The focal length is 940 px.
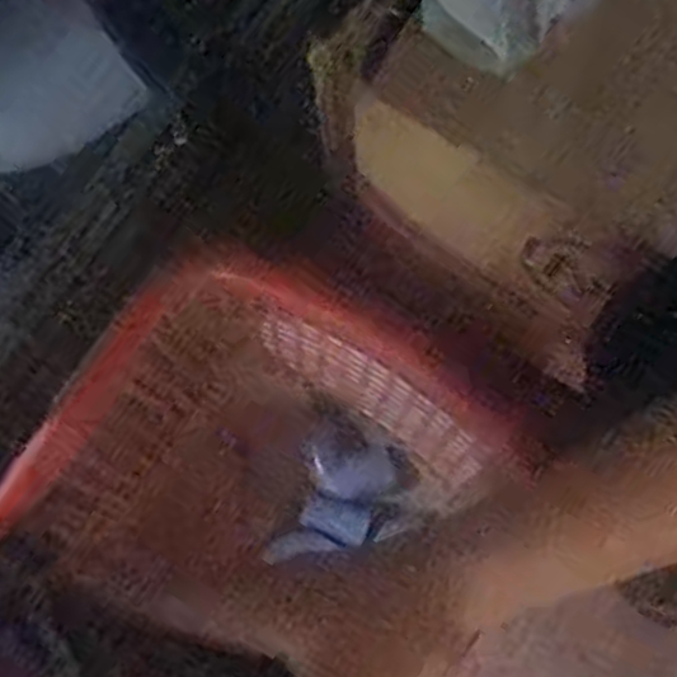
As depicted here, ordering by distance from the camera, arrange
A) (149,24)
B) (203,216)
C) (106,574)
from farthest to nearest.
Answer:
(106,574) → (203,216) → (149,24)

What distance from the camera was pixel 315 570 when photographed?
0.830 m

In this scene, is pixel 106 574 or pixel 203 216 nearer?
pixel 203 216

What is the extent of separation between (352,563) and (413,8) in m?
0.475

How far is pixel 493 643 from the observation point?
0.850m

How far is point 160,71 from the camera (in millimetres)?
606

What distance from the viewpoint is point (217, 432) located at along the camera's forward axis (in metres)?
0.825

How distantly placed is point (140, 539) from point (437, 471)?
10.43 inches

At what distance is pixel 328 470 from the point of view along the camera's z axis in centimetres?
84.1

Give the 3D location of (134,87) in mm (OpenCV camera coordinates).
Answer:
(-128, -158, 594)

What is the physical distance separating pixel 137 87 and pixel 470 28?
216mm

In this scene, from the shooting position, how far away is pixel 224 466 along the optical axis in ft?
2.706

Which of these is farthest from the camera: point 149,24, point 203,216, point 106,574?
point 106,574

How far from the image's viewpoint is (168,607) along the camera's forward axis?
0.795 metres

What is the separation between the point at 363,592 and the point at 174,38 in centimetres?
49.1

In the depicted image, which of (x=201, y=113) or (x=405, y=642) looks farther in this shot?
(x=405, y=642)

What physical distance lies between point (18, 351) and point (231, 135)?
20.5cm

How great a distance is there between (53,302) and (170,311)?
0.087m

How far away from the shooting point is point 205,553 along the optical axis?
0.814 metres

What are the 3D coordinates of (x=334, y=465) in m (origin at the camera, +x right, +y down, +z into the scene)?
(-0.003, 0.114, 0.842)

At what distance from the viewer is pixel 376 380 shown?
72.1 cm

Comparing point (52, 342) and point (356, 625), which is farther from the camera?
point (356, 625)

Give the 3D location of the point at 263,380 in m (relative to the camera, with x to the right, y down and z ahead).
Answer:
(-0.066, 0.037, 0.837)
